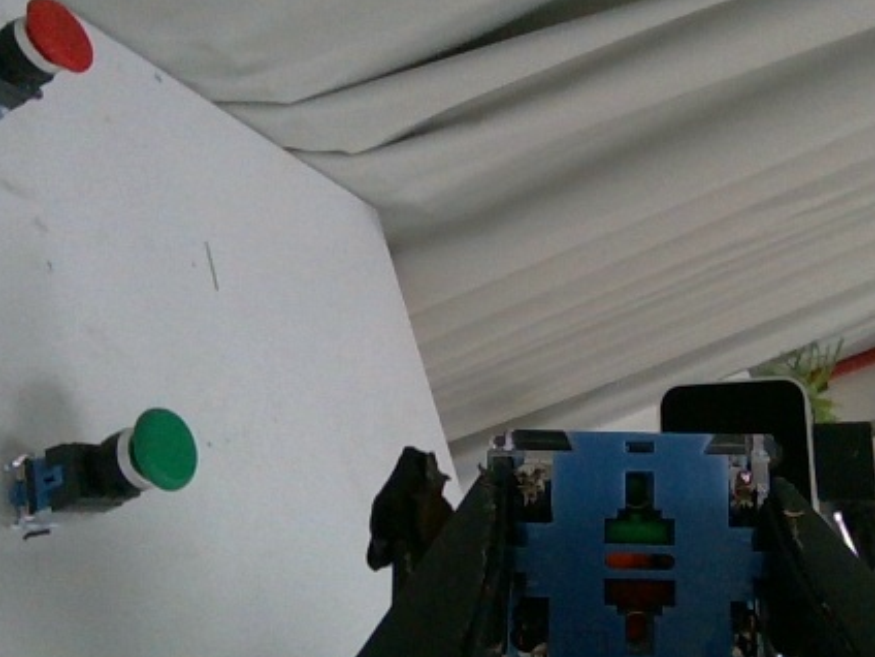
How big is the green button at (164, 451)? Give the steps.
Physical size ≈ 3.5 cm
Edges: (164, 410), (164, 488)
Size in the image = 488 − 410 = 78 px
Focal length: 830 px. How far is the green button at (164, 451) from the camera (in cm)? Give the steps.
Depth = focal length × physical size / size in the image = 830 × 3.5 / 78 = 37.2 cm
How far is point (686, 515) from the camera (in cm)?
9.4
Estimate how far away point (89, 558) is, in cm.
39.4
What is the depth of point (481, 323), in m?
1.117
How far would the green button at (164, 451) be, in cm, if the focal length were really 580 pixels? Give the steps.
Depth = focal length × physical size / size in the image = 580 × 3.5 / 78 = 26.0 cm
